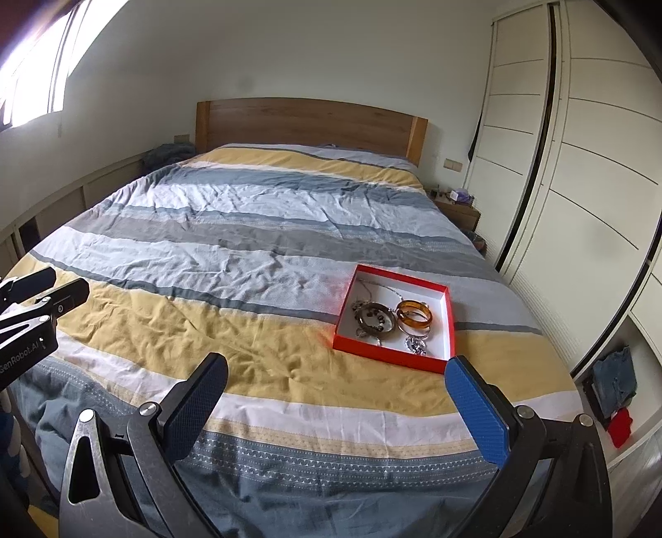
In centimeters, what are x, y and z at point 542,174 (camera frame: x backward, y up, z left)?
(-103.6, 63.5, -120.9)

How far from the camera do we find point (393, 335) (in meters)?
0.446

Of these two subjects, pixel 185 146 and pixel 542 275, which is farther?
pixel 185 146

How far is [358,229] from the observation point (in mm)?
790

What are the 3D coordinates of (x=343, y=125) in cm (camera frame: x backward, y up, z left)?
(-166.8, 118.6, -5.0)

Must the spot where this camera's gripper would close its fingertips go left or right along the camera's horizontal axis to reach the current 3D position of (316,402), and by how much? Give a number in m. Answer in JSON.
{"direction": "left", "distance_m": 0.028}

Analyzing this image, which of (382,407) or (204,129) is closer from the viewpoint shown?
(382,407)

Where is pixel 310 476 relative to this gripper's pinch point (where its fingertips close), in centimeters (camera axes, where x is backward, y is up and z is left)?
(-10.2, -18.8, 3.2)

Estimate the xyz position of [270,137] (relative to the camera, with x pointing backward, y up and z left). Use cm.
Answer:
(-170.5, 112.5, 51.3)

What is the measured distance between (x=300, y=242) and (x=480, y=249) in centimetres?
152.7

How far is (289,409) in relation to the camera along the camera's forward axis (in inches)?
11.90

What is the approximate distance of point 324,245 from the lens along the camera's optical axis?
2.197 feet

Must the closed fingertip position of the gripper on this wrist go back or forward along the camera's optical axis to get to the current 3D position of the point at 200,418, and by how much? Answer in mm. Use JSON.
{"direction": "back", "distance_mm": 51}

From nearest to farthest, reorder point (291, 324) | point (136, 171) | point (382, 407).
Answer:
point (382, 407), point (291, 324), point (136, 171)

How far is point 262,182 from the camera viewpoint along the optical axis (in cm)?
112.6

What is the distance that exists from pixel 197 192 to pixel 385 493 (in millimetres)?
1157

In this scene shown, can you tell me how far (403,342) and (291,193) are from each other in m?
0.836

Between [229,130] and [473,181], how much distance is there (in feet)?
6.757

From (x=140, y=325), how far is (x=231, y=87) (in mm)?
2036

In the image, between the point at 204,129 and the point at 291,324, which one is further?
the point at 204,129

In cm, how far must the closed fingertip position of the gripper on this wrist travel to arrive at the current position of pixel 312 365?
25.9

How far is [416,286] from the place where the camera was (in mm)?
537

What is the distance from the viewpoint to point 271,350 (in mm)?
383

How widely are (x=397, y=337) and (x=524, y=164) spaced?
1562mm

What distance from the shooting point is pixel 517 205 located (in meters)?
1.279

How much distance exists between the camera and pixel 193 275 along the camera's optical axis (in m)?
0.489

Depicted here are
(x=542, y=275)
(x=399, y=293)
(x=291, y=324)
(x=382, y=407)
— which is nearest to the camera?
(x=382, y=407)
